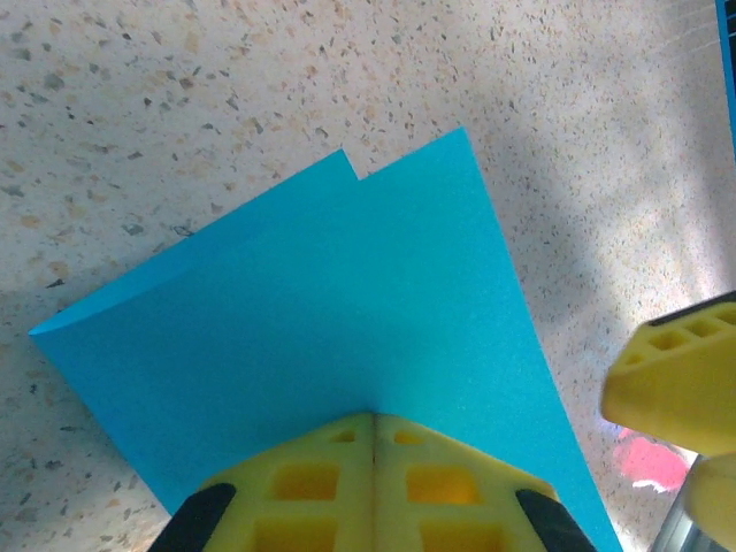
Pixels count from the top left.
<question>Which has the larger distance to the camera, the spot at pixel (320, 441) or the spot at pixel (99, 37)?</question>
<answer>spot at pixel (99, 37)</answer>
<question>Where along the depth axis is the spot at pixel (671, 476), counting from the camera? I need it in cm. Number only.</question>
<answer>31.5</answer>
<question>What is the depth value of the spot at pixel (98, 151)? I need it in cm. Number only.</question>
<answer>10.3</answer>
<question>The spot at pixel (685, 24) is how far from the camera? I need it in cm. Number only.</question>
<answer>37.3</answer>
